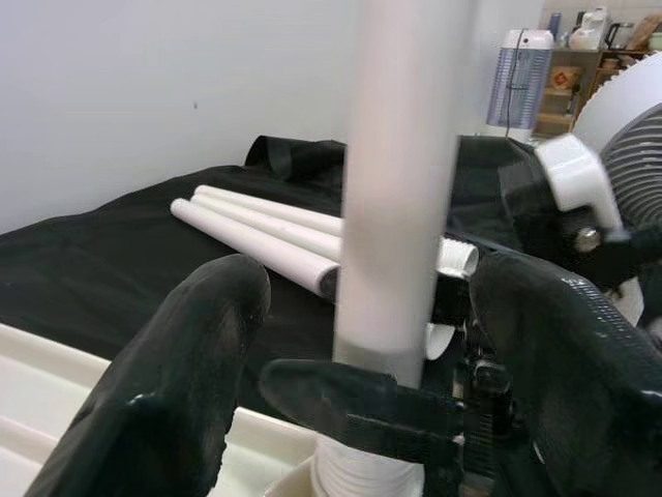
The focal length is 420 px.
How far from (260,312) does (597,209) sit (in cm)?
12.3

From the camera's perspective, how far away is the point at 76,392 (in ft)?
0.884

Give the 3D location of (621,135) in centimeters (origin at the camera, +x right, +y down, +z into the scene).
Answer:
(35.6, -14.2, 52.5)

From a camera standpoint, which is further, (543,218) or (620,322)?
(543,218)

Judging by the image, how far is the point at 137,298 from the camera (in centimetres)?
37.7

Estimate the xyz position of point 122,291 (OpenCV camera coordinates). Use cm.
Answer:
(-20.2, 4.1, 38.8)

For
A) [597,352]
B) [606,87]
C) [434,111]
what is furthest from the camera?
[606,87]

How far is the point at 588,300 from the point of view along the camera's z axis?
6.9 centimetres

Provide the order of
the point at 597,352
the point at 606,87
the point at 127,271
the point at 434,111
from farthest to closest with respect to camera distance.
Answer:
the point at 606,87
the point at 127,271
the point at 434,111
the point at 597,352

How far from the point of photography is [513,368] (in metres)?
0.085

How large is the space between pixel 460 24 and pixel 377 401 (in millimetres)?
120

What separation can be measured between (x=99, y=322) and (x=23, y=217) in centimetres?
28.4

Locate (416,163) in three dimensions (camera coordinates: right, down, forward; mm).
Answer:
(26, -29, 142)

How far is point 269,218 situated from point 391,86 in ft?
1.210

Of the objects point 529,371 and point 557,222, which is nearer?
point 529,371

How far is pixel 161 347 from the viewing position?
62 millimetres

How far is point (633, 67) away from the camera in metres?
0.537

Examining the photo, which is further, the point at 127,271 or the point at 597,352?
the point at 127,271

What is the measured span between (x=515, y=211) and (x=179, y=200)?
0.489 metres

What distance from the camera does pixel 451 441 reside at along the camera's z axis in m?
0.131

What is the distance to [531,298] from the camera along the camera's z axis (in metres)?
0.077

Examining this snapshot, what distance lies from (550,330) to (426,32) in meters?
0.101

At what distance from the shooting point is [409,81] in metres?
0.134
